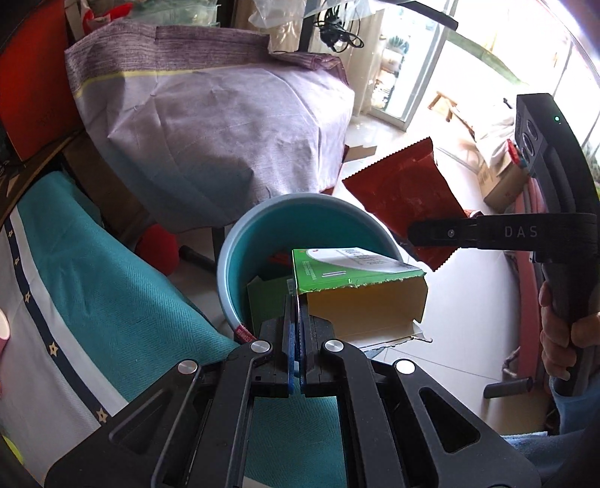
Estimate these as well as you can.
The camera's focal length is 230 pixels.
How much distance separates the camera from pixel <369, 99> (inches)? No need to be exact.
46 in
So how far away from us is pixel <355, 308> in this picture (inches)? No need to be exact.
5 in
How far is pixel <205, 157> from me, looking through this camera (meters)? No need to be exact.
0.30 m
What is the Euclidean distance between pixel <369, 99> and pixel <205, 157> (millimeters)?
1312 mm
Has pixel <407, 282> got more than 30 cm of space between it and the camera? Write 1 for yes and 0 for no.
0
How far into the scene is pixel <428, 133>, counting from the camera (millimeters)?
1449 mm
